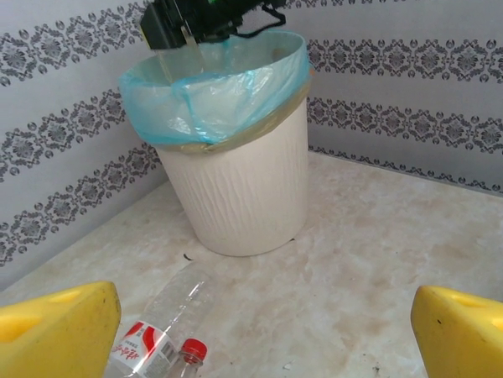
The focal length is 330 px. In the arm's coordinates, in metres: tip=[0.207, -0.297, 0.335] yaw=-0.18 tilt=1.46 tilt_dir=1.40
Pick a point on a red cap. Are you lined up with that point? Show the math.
Red cap: pixel (193, 347)
Where the gripper would land if lowered straight down: below the image
Error right in the image ~ -0.121 m
Error up in the image ~ 0.158 m
Image right, in the arm's axes = (cos(yaw), sin(yaw)) = (cos(-0.18), sin(-0.18)) = (0.984, -0.179)
Image up, in the arm's axes = (-sin(yaw), cos(yaw)) = (0.179, 0.984)
Move = error right * image right + error up * image up = -0.121 * (0.984, -0.179) + 0.158 * (0.179, 0.984) = (-0.091, 0.177) m
New position = tip + move = (0.207, -0.297) + (-0.091, 0.177) = (0.116, -0.120) m
Distance to move = sqrt((-0.091)**2 + 0.177**2) = 0.199 m
Lined up (within 0.02 m)? 0.199 >= 0.02, so no
